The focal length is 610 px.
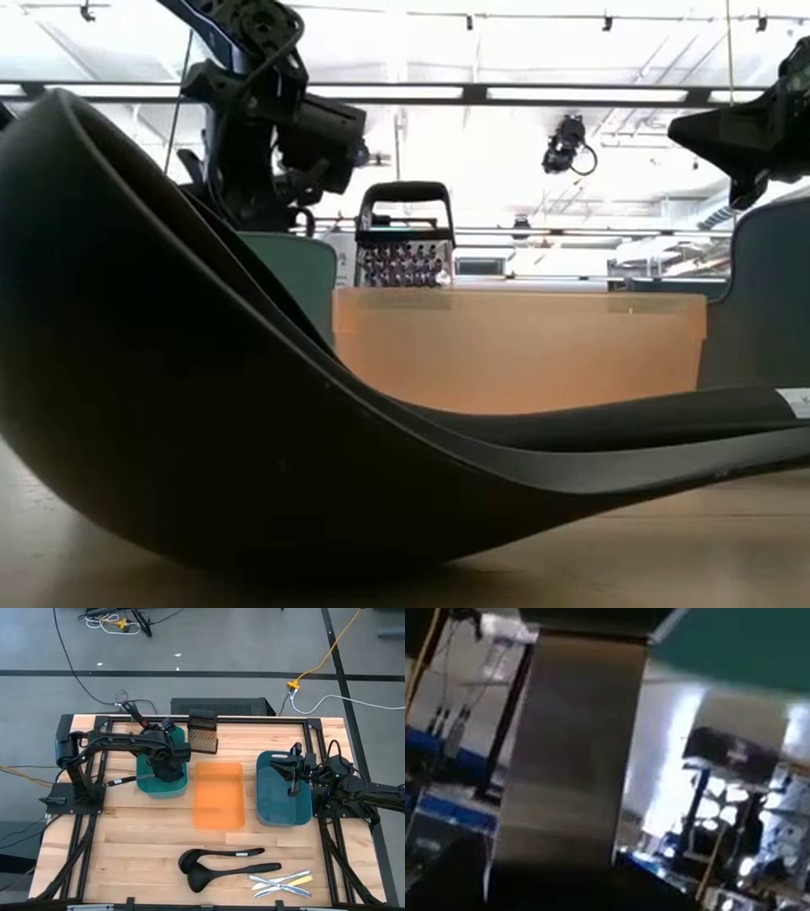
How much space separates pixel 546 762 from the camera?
3.47 inches

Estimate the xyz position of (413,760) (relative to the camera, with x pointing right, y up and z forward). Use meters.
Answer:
(-0.858, -0.004, 2.589)

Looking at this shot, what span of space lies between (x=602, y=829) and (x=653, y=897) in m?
0.012

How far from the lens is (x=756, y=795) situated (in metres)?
4.209

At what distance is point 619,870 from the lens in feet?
0.295

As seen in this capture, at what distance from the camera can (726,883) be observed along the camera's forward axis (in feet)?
14.072

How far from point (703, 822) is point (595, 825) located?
4.317m

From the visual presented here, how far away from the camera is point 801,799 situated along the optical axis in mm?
4386

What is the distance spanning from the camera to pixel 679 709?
3.905 metres

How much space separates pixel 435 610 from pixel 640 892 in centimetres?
233.3

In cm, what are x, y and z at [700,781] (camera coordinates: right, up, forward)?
(57.9, -14.2, 419.8)

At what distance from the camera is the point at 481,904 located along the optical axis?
0.078 metres

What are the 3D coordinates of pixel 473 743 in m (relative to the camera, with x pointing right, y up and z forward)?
(-0.716, 0.085, 3.178)

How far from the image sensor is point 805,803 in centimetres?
439.2

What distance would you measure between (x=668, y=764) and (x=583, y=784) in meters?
4.029

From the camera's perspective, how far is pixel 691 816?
169.80 inches
